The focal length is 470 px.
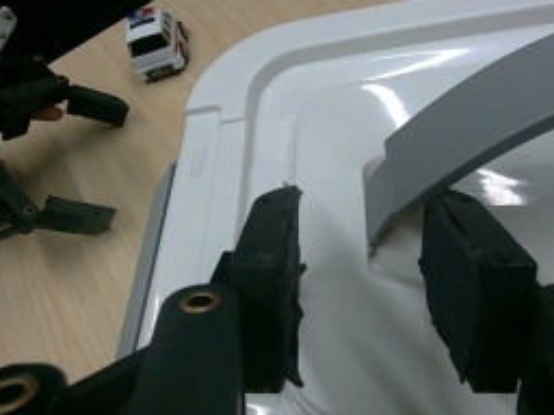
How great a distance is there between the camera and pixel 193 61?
39.3 cm

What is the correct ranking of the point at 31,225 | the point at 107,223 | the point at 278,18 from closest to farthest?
1. the point at 31,225
2. the point at 107,223
3. the point at 278,18

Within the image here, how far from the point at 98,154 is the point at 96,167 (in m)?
0.012

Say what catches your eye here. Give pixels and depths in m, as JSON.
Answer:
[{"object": "car", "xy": [156, 46], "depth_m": 0.370}]

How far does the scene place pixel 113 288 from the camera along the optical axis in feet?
0.967

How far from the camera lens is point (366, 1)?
1.228ft

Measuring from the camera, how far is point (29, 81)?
0.334 meters

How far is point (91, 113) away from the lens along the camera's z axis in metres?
0.358

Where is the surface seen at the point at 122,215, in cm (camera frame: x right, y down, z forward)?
(-10.2, 0.5, 32.5)

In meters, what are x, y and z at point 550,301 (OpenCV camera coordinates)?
(0.041, 0.014, 0.066)

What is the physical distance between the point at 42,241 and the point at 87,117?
0.314ft

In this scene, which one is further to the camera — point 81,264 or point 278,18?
point 278,18

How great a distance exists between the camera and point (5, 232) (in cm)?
27.9

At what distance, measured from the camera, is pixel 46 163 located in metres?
0.373

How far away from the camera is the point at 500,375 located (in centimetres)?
7.5

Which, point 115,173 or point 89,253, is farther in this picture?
point 115,173

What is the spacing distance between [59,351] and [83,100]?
174mm

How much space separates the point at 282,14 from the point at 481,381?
1.226 ft
